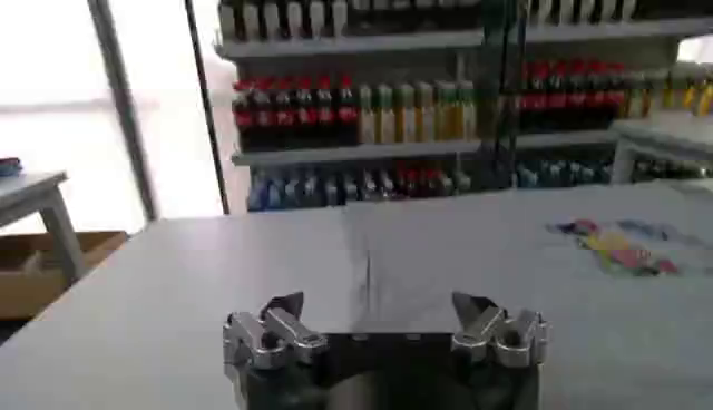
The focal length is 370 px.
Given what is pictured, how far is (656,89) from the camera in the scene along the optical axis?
1323 mm

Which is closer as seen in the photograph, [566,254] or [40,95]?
[566,254]

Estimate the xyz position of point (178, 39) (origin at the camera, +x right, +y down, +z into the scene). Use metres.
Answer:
(-0.842, -0.802, 1.719)

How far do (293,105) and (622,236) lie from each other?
1061mm

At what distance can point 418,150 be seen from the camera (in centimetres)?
131.4

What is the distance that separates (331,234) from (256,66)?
1252 mm

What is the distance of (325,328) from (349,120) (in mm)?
1058

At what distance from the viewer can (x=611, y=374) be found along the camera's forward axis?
25.3 cm

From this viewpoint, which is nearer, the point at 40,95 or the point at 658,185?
the point at 658,185

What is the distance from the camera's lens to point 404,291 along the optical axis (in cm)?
36.1

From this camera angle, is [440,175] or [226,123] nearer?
[440,175]

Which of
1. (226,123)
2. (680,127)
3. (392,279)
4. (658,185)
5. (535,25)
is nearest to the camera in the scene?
(392,279)

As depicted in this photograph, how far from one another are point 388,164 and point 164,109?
1.169 m

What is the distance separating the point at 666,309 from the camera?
31.6 cm

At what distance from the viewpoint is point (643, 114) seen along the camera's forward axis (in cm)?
134.1

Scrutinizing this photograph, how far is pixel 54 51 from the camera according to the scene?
5.680ft

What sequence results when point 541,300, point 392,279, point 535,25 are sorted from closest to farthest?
point 541,300
point 392,279
point 535,25

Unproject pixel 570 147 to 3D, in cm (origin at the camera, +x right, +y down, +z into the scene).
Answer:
(91.6, -26.7, 156.9)

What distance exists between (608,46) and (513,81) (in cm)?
80.6

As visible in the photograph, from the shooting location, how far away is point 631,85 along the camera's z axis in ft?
4.321

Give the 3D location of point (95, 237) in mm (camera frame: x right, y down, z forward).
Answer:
(-1425, 153, 1980)

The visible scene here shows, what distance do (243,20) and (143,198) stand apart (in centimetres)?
121.0

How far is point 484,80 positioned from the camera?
1.258 m
